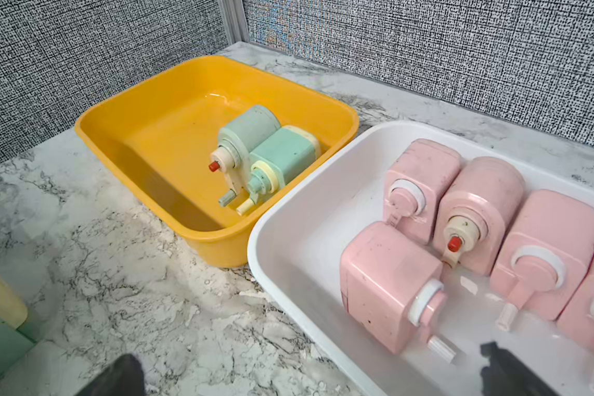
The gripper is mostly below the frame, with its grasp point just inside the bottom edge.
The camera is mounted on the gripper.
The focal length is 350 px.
> left/right + up/down from the gripper axis to the white plastic tray at (426, 393)
(A) left: 8.7 cm and down: 17.1 cm (B) right: 8.7 cm and up: 17.1 cm (C) right: 8.7 cm and down: 17.1 cm (D) left: 8.7 cm and up: 17.1 cm
C
> how far forward must the claw go to be level with the white plastic tray at (426, 393)
(A) 25.5 cm (B) 16.8 cm (C) 11.0 cm (D) 38.9 cm
C
